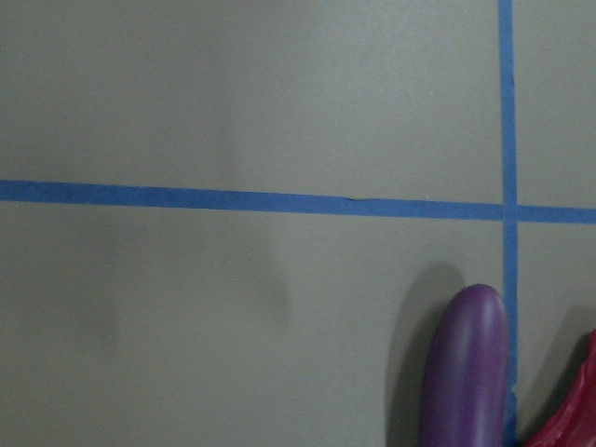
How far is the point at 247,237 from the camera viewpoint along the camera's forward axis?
0.728 ft

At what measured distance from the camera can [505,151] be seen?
25.5cm

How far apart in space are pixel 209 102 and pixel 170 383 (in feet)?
0.463

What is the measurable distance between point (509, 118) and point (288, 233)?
15.1 cm

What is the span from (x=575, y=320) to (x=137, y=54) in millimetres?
288

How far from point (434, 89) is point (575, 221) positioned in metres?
0.119

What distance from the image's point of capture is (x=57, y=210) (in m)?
0.204

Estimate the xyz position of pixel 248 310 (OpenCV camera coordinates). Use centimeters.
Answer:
(-2.5, 4.3, 22.0)

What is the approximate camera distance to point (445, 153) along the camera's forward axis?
0.247 metres

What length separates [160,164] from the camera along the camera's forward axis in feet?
0.704

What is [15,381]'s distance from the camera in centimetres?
19.6

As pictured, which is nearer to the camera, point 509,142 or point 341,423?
point 341,423

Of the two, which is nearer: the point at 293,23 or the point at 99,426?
the point at 99,426

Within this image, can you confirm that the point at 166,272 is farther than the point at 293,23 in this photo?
No

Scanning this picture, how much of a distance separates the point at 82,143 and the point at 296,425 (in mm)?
176

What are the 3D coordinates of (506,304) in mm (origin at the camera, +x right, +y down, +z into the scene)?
(120, 45, 249)

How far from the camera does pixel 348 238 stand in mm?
233

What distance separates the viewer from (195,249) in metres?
0.216

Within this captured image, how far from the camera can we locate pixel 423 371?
0.236 metres

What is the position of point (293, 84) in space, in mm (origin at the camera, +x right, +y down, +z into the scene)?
(-2, -76, 231)

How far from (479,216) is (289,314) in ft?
0.404

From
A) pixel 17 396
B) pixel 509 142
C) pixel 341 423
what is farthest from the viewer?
pixel 509 142

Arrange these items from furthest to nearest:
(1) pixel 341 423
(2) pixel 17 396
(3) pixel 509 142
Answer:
(3) pixel 509 142 > (1) pixel 341 423 > (2) pixel 17 396
